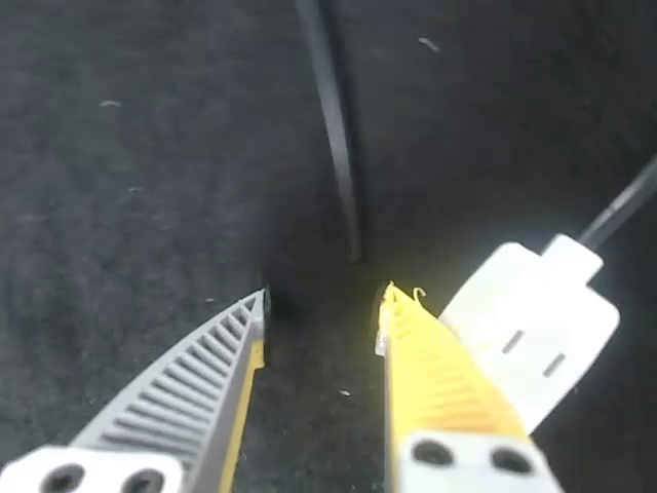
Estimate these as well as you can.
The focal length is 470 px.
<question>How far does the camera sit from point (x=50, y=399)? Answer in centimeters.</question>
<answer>12.7 centimeters, roughly.</answer>
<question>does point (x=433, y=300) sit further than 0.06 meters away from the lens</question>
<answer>Yes</answer>
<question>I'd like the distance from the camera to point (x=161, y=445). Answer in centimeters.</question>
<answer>7.7 centimeters from the camera.</answer>
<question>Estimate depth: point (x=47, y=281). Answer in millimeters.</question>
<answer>116 millimeters, roughly.</answer>
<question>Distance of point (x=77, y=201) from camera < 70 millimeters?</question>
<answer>No</answer>
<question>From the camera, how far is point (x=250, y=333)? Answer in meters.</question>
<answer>The depth is 0.107 meters.</answer>
